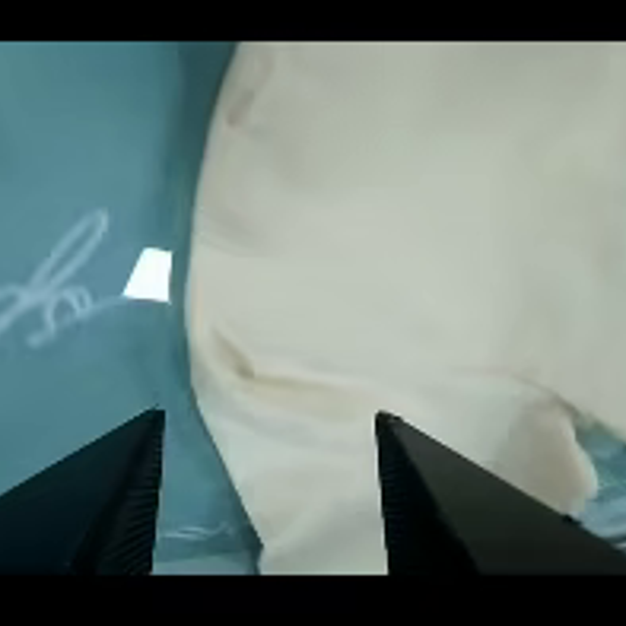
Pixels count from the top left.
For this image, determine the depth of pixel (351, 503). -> 13.6in
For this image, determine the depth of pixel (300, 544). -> 13.8in
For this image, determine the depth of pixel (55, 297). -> 8.0in
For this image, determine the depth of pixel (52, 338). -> 8.3in
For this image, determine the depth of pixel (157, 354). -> 9.2in
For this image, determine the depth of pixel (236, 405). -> 10.3in
